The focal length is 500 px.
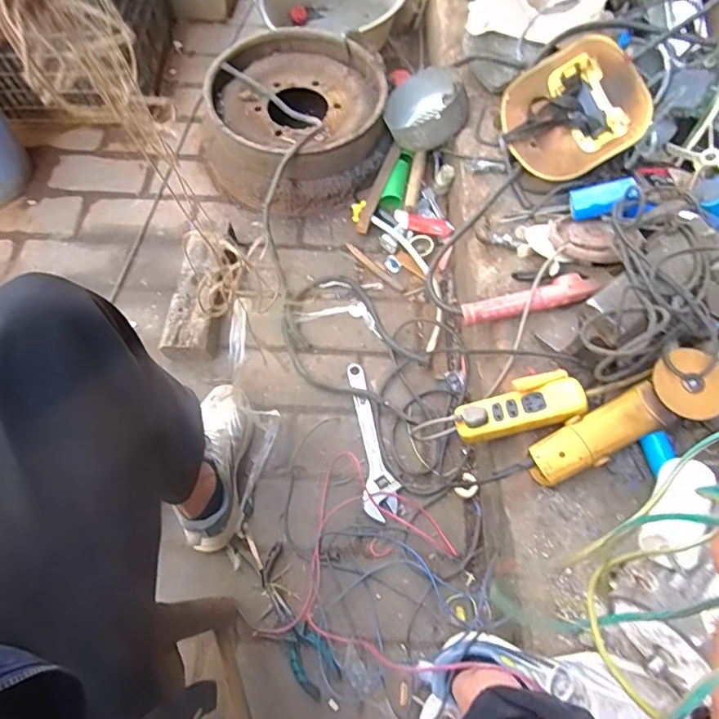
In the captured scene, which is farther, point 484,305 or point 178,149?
point 178,149

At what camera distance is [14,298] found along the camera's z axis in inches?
16.89

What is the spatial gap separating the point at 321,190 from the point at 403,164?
19.9cm

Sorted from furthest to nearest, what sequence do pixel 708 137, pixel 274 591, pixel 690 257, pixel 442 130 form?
pixel 442 130 → pixel 708 137 → pixel 274 591 → pixel 690 257

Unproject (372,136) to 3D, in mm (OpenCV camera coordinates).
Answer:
(28, -488, 1088)

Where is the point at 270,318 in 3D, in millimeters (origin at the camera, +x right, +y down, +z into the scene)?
(-180, -83, 1004)

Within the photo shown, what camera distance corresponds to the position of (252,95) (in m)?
1.154

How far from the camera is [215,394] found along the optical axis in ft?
2.948

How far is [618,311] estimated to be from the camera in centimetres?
68.1

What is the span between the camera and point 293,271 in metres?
1.071

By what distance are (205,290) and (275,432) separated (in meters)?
0.316

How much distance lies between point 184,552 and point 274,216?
72.2 cm

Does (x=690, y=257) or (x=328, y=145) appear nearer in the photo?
(x=690, y=257)

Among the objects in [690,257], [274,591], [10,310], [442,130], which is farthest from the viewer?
[442,130]

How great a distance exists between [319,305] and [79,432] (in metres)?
0.659

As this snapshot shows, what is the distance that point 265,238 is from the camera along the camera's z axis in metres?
1.105

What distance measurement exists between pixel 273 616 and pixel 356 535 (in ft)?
0.588

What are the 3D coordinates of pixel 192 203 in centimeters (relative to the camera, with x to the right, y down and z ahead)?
(-39.1, -36.4, 116.5)

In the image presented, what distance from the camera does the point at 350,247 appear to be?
3.599 feet

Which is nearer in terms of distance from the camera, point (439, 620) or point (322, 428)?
point (439, 620)

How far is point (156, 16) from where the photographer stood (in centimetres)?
132.5

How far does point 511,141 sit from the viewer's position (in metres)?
0.925

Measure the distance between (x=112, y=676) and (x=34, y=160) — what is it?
4.185ft
